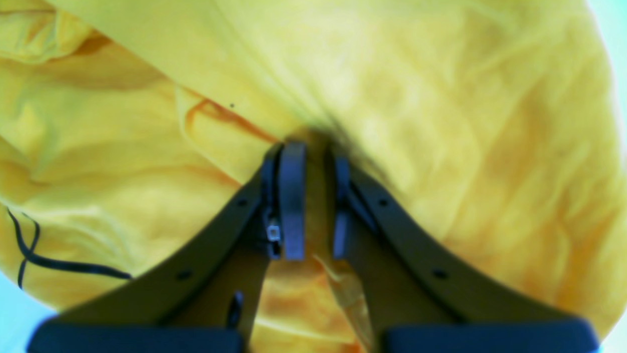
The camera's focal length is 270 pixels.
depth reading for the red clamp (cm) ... red clamp not visible
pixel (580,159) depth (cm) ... 10.0
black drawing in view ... yes
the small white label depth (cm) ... can't see any small white label
